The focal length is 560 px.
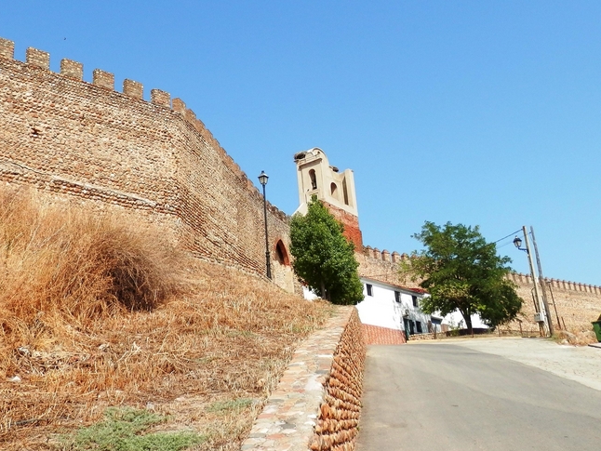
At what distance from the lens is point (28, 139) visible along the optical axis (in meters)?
15.6

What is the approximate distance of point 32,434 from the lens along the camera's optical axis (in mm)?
5043

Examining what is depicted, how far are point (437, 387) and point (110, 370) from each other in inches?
216

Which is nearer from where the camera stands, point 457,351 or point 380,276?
point 457,351

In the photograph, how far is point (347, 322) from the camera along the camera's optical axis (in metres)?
10.9

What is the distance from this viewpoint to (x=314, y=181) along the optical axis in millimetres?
38771

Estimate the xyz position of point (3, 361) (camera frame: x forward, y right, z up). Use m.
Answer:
(6.60, -3.51, -1.61)

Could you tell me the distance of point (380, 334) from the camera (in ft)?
102

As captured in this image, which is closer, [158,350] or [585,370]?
[158,350]

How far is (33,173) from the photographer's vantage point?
15.4 meters

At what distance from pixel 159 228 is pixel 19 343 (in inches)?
387

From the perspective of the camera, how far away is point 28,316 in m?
7.78

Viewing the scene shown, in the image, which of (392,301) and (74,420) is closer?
(74,420)

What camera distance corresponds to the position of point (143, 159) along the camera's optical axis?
1760cm

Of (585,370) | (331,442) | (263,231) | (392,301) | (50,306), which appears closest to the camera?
(331,442)

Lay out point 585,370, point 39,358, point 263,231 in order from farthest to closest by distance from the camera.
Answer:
point 263,231
point 585,370
point 39,358

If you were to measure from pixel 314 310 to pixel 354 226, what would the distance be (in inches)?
1014

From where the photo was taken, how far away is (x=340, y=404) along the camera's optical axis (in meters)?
6.45

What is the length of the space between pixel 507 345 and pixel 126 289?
13.4 metres

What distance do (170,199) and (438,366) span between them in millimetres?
9710

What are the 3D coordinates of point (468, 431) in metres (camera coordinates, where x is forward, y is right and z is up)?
(6.94, 2.04, -2.51)

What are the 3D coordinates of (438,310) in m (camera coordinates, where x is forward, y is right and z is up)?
(32.65, 7.93, -4.87)

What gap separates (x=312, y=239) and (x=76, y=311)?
1650 cm
